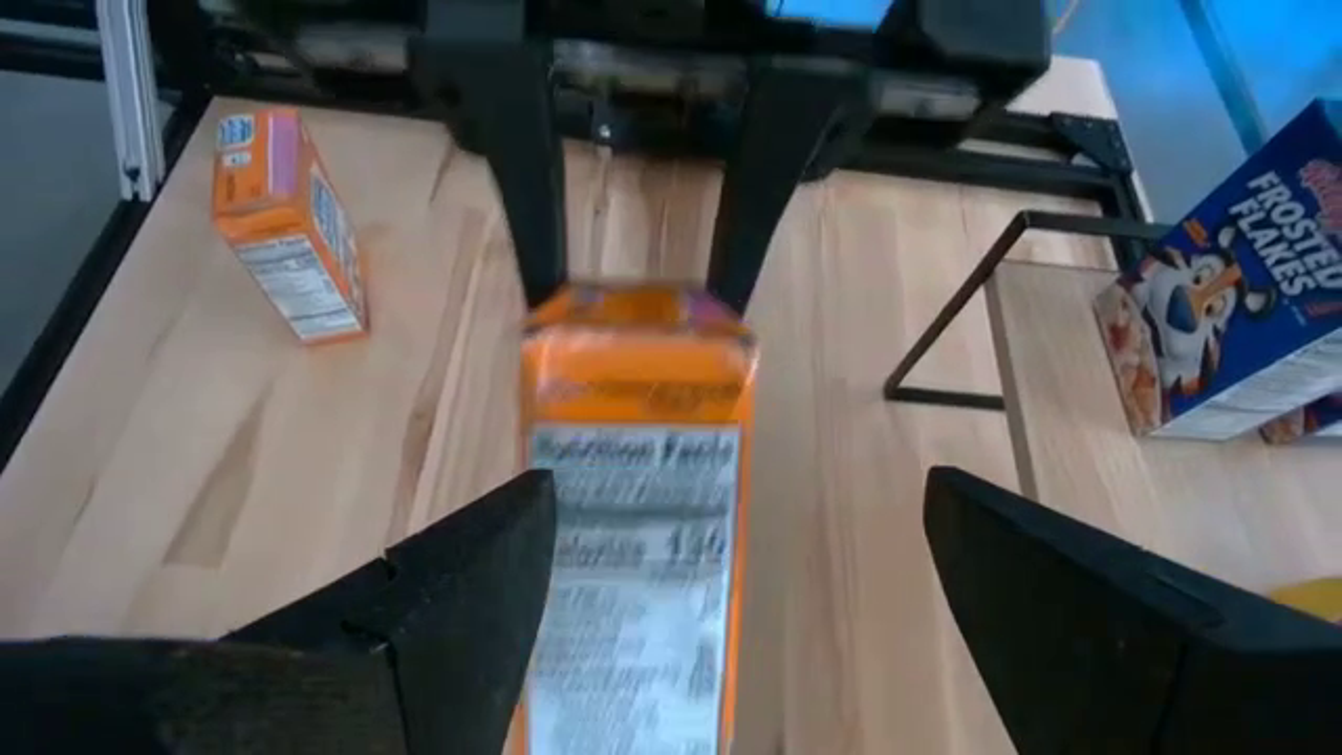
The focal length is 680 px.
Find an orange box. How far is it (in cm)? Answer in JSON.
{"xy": [282, 221], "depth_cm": 33.9}
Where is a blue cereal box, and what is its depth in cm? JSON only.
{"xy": [1219, 315], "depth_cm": 25.3}
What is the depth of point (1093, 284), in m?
0.332
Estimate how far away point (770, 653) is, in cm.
37.8
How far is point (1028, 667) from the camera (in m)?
0.080
